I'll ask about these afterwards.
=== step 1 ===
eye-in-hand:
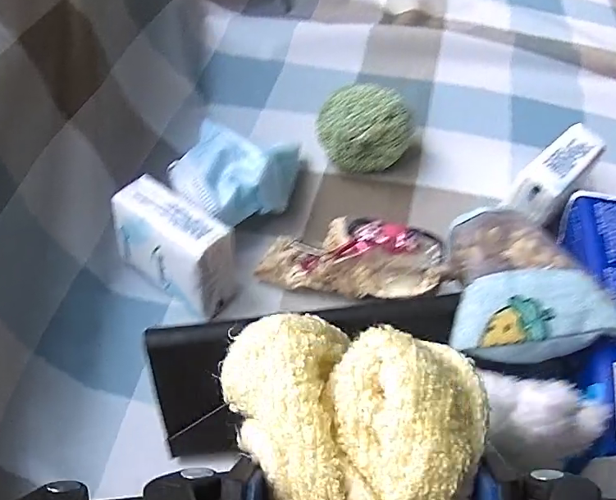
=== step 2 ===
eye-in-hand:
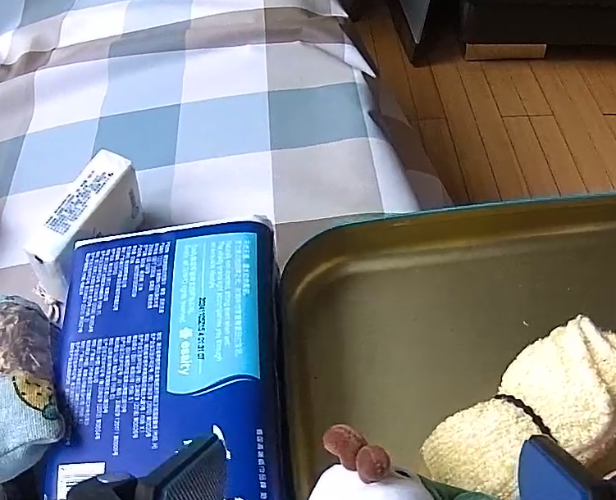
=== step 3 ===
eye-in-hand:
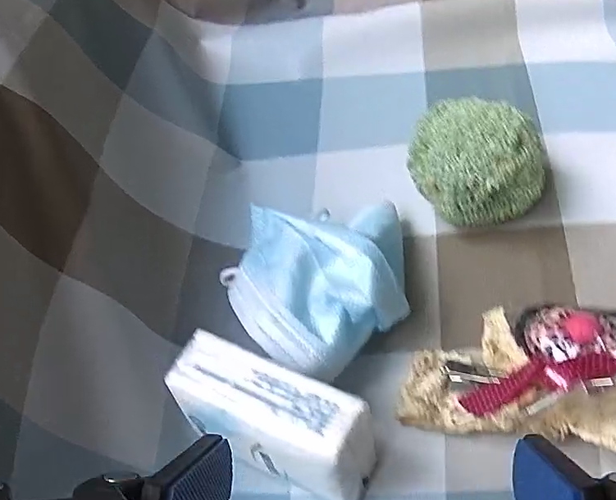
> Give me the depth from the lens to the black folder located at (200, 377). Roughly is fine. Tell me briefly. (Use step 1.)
Looks like 11 in.
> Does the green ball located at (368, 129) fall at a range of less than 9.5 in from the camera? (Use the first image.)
No
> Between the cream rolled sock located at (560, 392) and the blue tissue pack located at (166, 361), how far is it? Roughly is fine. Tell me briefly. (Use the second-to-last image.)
Looks like 6 in.
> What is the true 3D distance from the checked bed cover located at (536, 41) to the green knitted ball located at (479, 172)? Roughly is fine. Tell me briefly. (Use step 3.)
~6 in
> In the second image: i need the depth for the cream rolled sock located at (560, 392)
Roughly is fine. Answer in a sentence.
The cream rolled sock located at (560, 392) sits about 8 in away.
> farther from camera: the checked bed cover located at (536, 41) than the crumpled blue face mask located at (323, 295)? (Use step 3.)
Yes
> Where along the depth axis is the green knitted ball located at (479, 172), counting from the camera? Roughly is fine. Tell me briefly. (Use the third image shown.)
10 in, roughly.
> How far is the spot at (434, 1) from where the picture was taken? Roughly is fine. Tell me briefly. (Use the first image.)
Maybe 22 in.
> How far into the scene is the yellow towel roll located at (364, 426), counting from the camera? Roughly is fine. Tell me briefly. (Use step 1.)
Around 4 in.
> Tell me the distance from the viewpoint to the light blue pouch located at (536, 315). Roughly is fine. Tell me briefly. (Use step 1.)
Depth: 10 in.
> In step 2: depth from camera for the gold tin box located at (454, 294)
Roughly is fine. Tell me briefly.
Close to 12 in.
